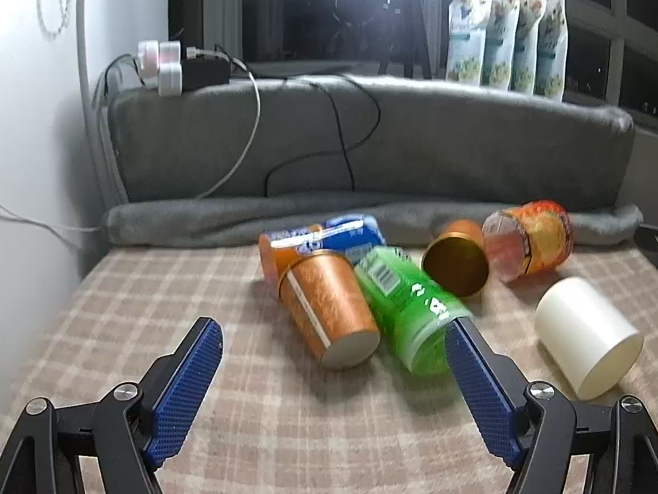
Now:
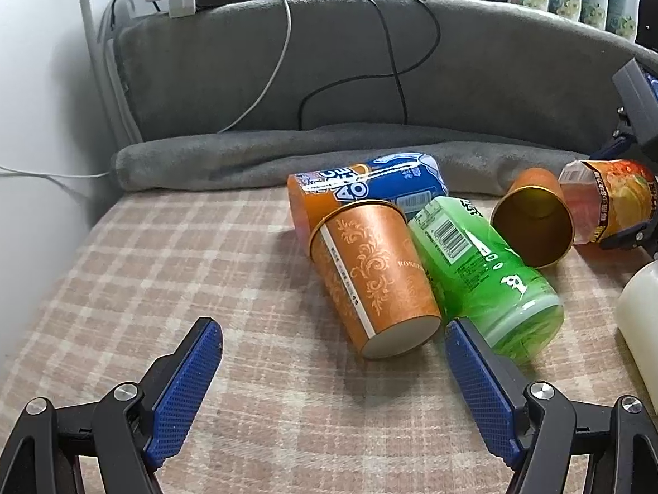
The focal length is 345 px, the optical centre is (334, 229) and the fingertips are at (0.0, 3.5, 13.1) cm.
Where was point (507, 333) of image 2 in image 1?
[426, 339]
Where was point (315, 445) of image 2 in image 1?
[291, 432]
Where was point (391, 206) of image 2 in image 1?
[340, 256]
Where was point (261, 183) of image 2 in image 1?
[234, 242]
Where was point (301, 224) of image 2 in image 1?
[270, 274]
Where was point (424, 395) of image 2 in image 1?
[373, 394]
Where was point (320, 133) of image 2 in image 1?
[283, 200]
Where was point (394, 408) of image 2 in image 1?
[350, 403]
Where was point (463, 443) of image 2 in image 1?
[407, 426]
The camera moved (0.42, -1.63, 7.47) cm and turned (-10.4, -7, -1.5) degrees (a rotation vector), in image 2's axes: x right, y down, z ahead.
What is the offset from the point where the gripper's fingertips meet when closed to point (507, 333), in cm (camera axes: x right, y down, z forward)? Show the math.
Same point in image 1: (426, 339)
Lens distortion: too large to triangulate
Depth by eye: about 15.5 cm
Right of the camera: about 8.9 cm
Down from the camera: about 5.3 cm
Offset = (right, down, depth) - fingertips = (8.9, 5.3, 15.5) - (0.0, 3.5, 13.1) = (8.9, 1.8, 2.4) cm
If I closed now, would that point be between the fingertips? no
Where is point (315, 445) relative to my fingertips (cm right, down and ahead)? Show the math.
Same point in image 1: (291, 432)
Lens distortion: significant, but it mostly cancels in the depth
With the camera's turn undone = (291, 432) rotated by (10.4, 7, 1.5) degrees = (331, 353)
Shift in y = 353 - 445 = -92 px
Pixels from centre = 353 - 229 = 124 px
Depth = (focal length * move down - pixels from centre * move ahead) / shift = (345 * (-1.63) - 124 * 7.47) / (-92) = (-562.35 - 926.28) / (-92) = -1488.63 / (-92) = 16.2 cm
Right of the camera: about -1.0 cm
Down from the camera: about 11.8 cm
Offset = (right, down, depth) - fingertips = (-1.0, 11.8, 16.2) - (0.0, 3.5, 13.1) = (-1.0, 8.3, 3.1) cm
If I closed now, would that point be between the fingertips? no
